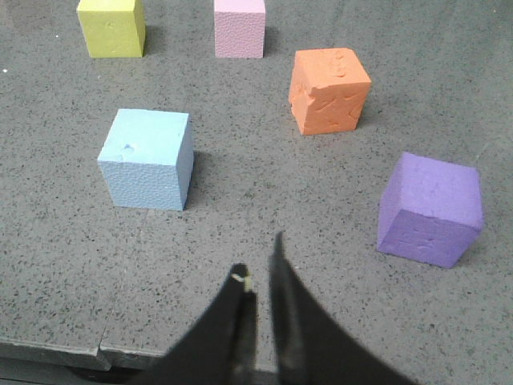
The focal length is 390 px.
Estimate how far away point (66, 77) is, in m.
0.458
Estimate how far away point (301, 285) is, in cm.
9.7
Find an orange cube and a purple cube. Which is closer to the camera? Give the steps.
Orange cube: pixel (330, 84), depth ≈ 37.0 cm
Purple cube: pixel (431, 220), depth ≈ 28.3 cm
Compare the depths: 28.3 < 37.0
Answer: purple cube
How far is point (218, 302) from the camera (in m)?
0.089
